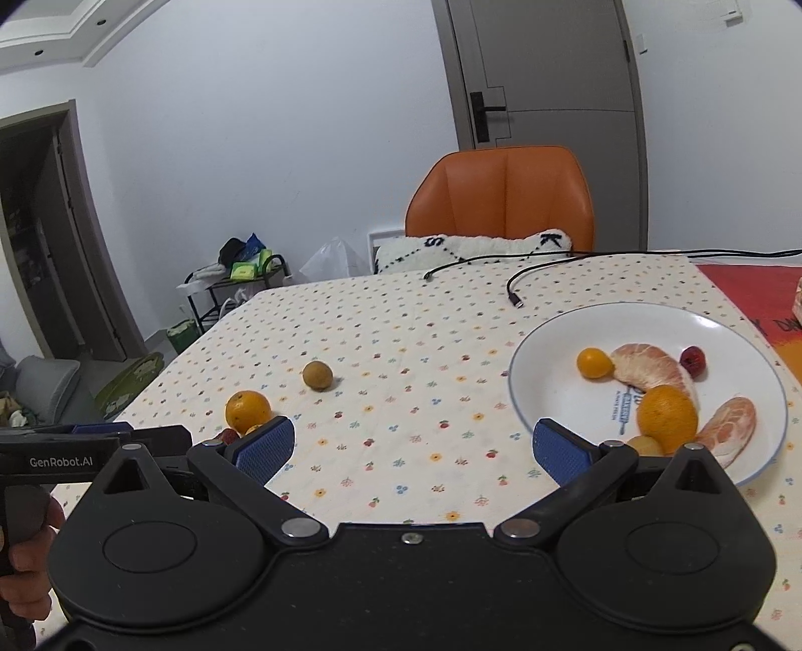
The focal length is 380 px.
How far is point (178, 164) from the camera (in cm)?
176.1
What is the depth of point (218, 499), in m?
0.065
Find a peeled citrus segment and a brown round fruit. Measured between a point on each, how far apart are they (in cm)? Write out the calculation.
Peeled citrus segment: pixel (644, 367), depth ≈ 24.4 cm
Brown round fruit: pixel (319, 376), depth ≈ 32.7 cm
Gap across the image ≈ 26.0 cm
Depth gap = 32.7 - 24.4 = 8.3 cm
Total distance = sqrt(gap across the image^2 + depth gap^2) = sqrt(26.0^2 + 8.3^2) = 27.3 cm
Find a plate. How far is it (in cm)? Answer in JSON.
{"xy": [547, 385], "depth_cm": 25.9}
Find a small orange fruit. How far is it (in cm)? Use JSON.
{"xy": [594, 364], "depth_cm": 26.0}
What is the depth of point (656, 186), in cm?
132.2
